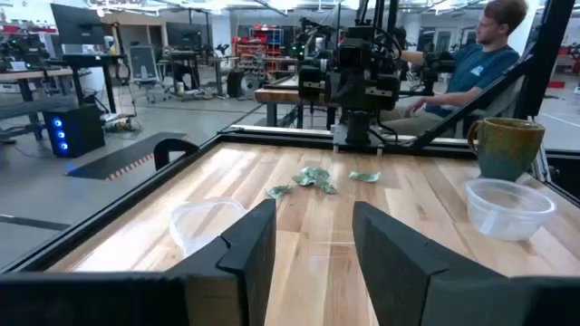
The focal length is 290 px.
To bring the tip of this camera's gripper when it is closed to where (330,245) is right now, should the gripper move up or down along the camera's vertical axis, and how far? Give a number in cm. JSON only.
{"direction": "down", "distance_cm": 9.2}

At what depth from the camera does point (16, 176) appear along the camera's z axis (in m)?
2.560

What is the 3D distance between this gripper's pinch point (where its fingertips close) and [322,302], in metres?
0.240

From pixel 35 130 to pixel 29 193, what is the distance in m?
1.297

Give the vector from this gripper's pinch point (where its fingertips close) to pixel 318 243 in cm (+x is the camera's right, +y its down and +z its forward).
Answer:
(2.7, 9.0, 30.3)

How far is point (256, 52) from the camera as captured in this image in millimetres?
4769

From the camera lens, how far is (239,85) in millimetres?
4931

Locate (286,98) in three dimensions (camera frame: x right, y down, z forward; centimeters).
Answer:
(-2.9, -37.7, 164.4)

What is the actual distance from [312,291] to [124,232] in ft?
0.957

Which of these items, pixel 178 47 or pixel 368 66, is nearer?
pixel 368 66

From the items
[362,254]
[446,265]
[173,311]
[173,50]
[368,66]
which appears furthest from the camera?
[173,50]

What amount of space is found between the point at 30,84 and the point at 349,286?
13.621 ft

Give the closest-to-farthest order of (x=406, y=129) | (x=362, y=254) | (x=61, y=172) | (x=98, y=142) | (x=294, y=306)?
1. (x=362, y=254)
2. (x=294, y=306)
3. (x=406, y=129)
4. (x=61, y=172)
5. (x=98, y=142)

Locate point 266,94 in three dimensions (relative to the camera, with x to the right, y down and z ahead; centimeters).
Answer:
(-14.4, -40.6, 168.1)

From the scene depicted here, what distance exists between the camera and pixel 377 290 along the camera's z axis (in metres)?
0.084

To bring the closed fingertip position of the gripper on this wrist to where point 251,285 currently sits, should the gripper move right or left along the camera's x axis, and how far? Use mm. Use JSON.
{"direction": "left", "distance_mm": 20}

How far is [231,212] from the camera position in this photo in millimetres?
401

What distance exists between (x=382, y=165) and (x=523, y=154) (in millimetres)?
270

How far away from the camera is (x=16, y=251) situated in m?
1.615

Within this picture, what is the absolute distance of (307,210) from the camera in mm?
500

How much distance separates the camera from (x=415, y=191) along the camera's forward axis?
1.855 feet

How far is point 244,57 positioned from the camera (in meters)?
4.819

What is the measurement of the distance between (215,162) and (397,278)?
0.652 meters

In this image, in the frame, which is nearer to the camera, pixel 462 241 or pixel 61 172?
pixel 462 241

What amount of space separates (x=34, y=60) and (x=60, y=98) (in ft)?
1.485

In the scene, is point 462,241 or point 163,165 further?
point 163,165

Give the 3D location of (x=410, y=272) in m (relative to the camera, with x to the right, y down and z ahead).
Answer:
(0.026, 0.023, 0.064)
